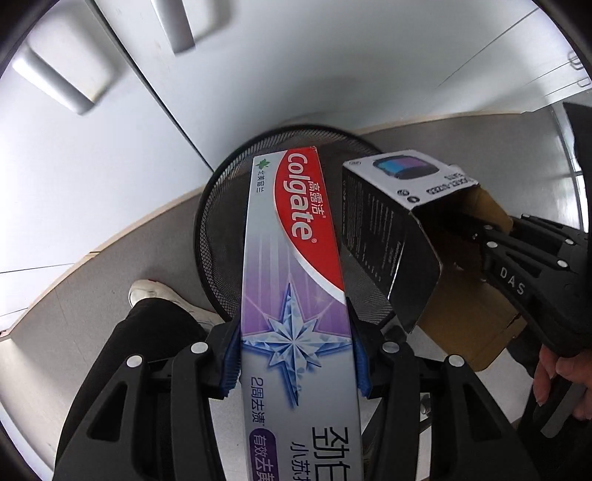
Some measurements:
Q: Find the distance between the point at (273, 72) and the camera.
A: approx. 15.4 centimetres
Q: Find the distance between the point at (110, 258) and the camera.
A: approx. 43.9 centimetres
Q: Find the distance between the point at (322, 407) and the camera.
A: approx. 7.2 centimetres
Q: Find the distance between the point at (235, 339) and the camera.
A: approx. 8.5 centimetres
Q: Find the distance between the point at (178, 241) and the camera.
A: approx. 46.2 centimetres
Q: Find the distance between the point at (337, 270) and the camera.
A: approx. 10.6 centimetres
